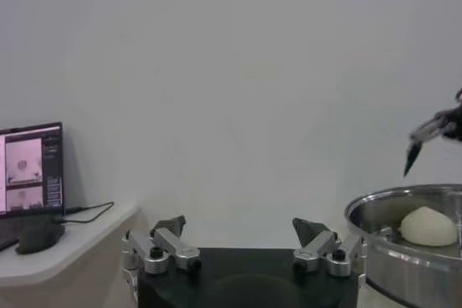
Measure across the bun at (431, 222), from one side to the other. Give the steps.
Real span ≈ 6.5 cm
Edge pixels: (424, 245), (436, 210)
Span in the image = √((436 - 424)² + (245 - 210)²) = 37 px
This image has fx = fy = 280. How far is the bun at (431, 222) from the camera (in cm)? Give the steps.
Distance = focal length · real span / span in the image = 280 · 6.5 / 37 = 49.2 cm
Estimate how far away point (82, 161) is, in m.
0.765
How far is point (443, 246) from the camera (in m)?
0.455
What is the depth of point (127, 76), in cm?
72.8
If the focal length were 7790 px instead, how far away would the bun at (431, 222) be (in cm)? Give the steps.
Distance = focal length · real span / span in the image = 7790 · 6.5 / 37 = 1368.5 cm
